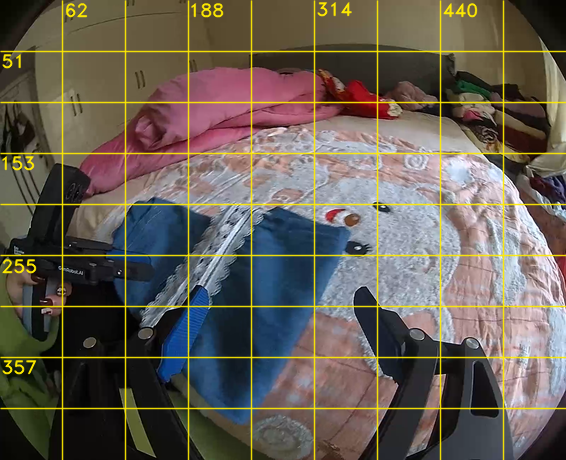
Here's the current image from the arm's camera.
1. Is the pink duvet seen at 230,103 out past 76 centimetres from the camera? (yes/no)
no
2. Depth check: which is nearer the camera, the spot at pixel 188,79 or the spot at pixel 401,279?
the spot at pixel 401,279
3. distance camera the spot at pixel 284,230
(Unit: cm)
about 25.6 centimetres
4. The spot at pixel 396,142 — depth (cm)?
about 55.0 centimetres
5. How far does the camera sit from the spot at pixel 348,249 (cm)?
about 25.0 centimetres
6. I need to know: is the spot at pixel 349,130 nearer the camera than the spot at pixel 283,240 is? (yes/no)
no
